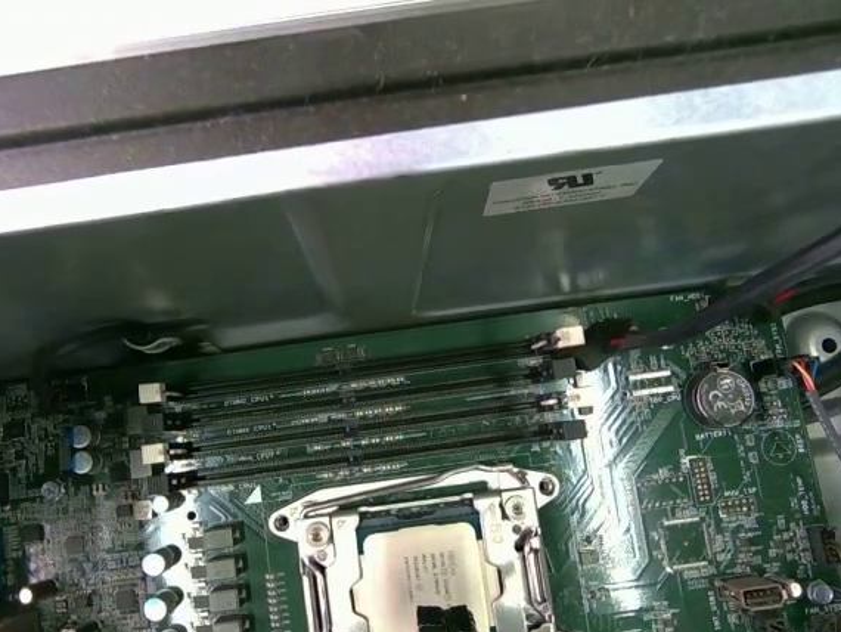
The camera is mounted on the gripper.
[request] Which way across the photo must the cpu cover seen at (424,573) be dragged so that it reaches the coin battery? Answer right or left.
[reply] right
[request] If the robot picked up the cpu cover seen at (424,573), which way would it have to carry it in the image to reach the coin battery, down or up?
[reply] up
[request] Is a gripper opening of 4cm too small to fit around the coin battery?
[reply] Nope
